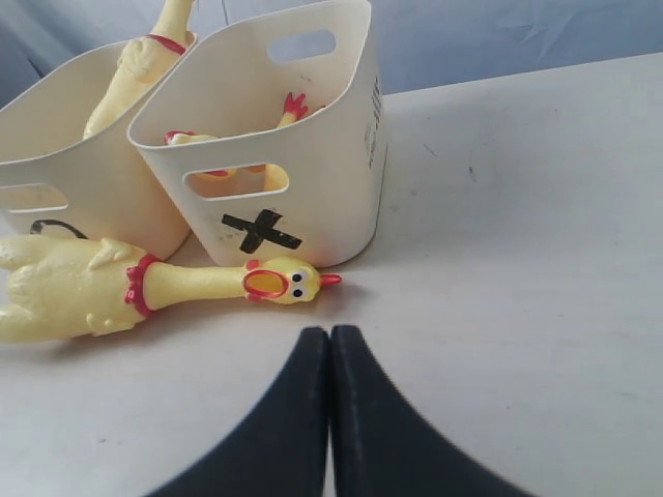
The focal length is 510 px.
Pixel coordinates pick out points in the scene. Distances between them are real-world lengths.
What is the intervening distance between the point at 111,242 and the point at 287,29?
0.278m

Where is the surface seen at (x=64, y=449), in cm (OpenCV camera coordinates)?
(-18.4, 15.5, 35.7)

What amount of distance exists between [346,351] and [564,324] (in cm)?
27.6

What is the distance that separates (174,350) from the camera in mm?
402

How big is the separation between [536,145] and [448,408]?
28.1 cm

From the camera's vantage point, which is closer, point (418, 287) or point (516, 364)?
point (516, 364)

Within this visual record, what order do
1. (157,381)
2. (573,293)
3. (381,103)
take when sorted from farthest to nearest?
(381,103), (157,381), (573,293)

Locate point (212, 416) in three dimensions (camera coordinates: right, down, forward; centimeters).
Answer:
(-7.9, 12.8, 34.7)

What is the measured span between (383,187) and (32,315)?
1.044 feet

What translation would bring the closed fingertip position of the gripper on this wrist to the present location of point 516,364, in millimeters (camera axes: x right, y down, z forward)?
(116, 54, 198)

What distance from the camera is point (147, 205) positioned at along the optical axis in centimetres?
45.2

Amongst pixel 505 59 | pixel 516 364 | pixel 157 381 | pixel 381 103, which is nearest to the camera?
pixel 516 364

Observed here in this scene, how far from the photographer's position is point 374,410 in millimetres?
80

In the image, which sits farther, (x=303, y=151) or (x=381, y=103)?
(x=381, y=103)

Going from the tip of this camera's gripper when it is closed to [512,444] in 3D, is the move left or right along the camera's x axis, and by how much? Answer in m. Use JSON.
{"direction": "right", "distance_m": 0.101}

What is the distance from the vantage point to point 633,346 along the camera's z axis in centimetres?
30.8

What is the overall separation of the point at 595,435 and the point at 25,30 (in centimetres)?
109.4

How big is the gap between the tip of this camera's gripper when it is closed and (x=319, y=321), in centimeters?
26.9

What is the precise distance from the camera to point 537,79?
0.571 meters

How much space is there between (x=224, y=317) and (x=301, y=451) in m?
0.360

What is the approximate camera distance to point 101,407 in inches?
14.88

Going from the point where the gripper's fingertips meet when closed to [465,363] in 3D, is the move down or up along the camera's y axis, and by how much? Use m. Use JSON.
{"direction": "down", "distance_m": 0.056}

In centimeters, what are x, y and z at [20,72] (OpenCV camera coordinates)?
(-63.4, -31.5, 105.3)

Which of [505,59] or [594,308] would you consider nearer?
[594,308]

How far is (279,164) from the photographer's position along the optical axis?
34.4 cm

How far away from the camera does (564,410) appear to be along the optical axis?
0.290m

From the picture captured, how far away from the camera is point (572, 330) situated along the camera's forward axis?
1.069 feet
